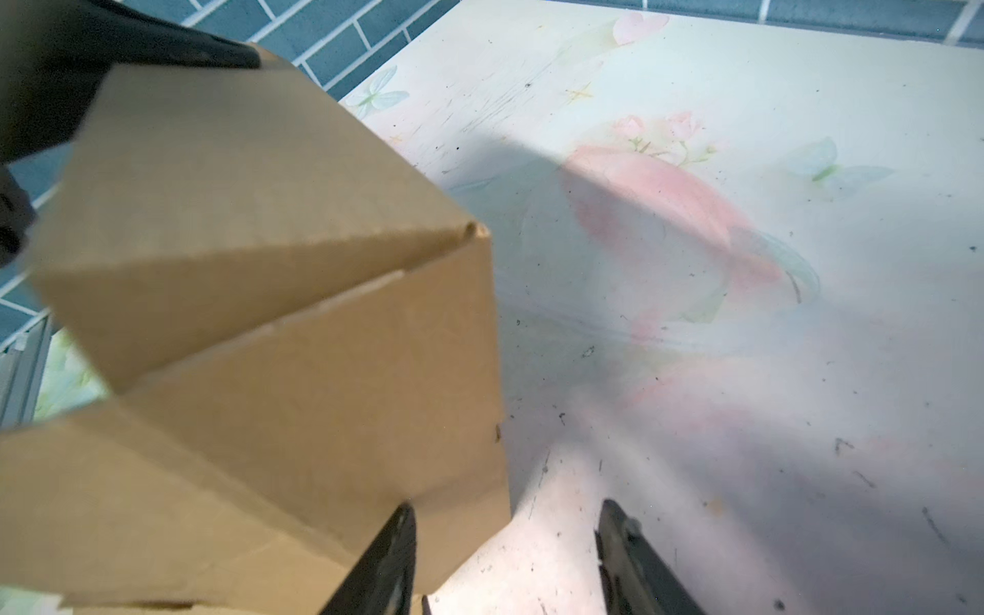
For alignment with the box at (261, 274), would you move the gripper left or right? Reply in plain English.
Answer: In this image, the box sits on the gripper's left.
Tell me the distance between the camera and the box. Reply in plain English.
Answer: From the look of it, the box is 4.6 centimetres from the camera.
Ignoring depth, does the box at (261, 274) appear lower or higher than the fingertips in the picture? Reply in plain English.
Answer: In the picture, the box at (261, 274) appears higher than the fingertips.
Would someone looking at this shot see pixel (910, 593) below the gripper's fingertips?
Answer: Yes.
